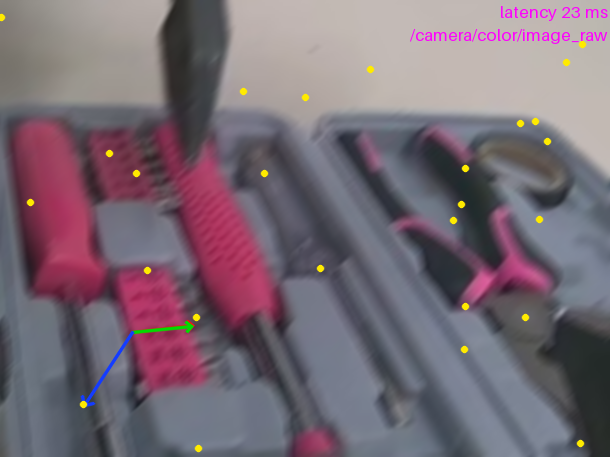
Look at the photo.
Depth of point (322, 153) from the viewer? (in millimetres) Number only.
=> 306
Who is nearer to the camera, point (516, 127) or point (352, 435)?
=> point (352, 435)
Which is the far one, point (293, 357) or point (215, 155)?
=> point (215, 155)
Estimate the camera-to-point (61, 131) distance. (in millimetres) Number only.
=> 277
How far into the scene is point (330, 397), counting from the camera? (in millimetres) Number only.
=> 212
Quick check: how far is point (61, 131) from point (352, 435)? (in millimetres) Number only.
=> 151
